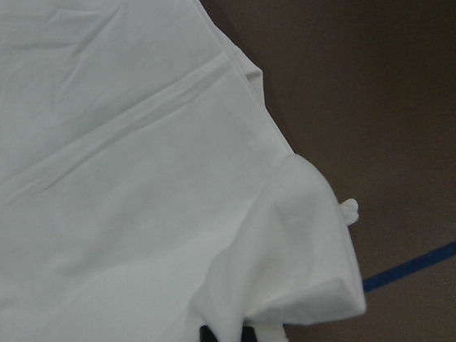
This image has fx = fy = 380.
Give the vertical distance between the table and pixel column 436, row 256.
0.0 centimeters

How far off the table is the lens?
30.7 centimeters

